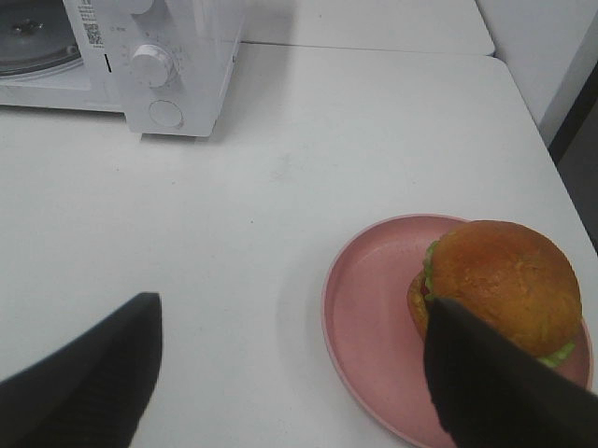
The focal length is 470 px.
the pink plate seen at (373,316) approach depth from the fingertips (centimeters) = 21
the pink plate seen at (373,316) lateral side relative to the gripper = right
